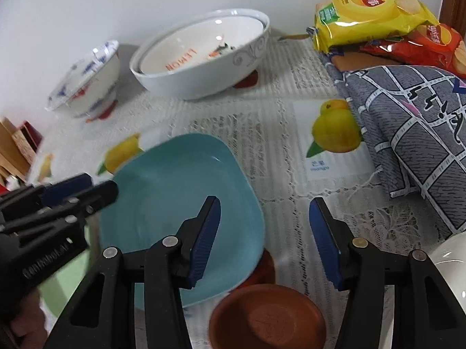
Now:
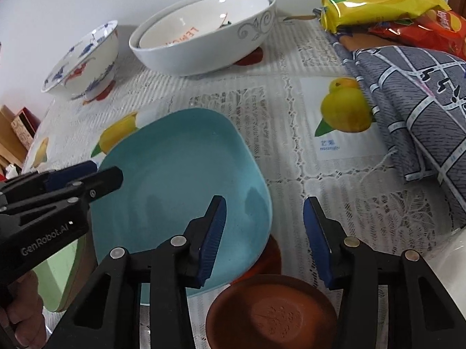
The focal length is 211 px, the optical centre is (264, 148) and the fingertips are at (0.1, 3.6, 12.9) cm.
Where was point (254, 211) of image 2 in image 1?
[249, 227]
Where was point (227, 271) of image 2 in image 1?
[225, 280]
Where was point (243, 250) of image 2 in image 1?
[240, 262]
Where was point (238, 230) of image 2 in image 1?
[234, 244]
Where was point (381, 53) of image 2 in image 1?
[368, 75]
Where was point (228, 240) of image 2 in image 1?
[226, 253]
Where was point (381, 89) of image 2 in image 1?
[368, 111]
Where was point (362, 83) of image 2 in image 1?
[351, 104]
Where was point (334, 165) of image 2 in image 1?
[323, 184]
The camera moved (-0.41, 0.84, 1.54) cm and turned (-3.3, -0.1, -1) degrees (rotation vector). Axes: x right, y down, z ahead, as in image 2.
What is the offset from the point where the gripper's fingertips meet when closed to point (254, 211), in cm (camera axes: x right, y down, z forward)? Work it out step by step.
Same point in image 1: (249, 227)
Lens distortion: small
With the camera's turn undone = (249, 227) rotated by (3.3, 0.1, 1) degrees = (248, 213)
Disparity in x = 248 - 254 = -6 px, too small to triangulate
Estimated depth ≈ 12.8 cm
Right of the camera ≈ -0.6 cm
Down from the camera ≈ 4.0 cm
From the fingertips = (right, down, depth) - fingertips = (-0.6, 4.0, 12.8) - (0.1, 3.6, 12.9) = (-0.7, 0.4, -0.1) cm
Would the fingertips close on that exact spot? yes
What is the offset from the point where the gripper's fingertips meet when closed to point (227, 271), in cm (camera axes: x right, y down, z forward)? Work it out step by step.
Same point in image 1: (225, 280)
Lens distortion: too large to triangulate
Estimated depth ≈ 11.1 cm
Right of the camera ≈ -2.2 cm
Down from the camera ≈ 7.4 cm
From the fingertips = (right, down, depth) - fingertips = (-2.2, 7.4, 11.1) - (0.1, 3.6, 12.9) = (-2.3, 3.8, -1.8) cm
Would the fingertips close on that exact spot? no
